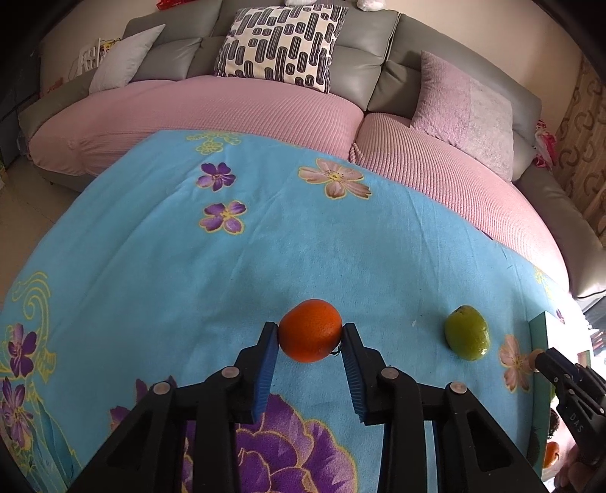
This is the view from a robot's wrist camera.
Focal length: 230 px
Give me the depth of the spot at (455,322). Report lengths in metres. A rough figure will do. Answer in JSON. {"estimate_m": 0.16}
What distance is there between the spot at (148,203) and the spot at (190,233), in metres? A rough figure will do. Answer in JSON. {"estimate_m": 0.06}
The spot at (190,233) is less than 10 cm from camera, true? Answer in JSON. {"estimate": false}
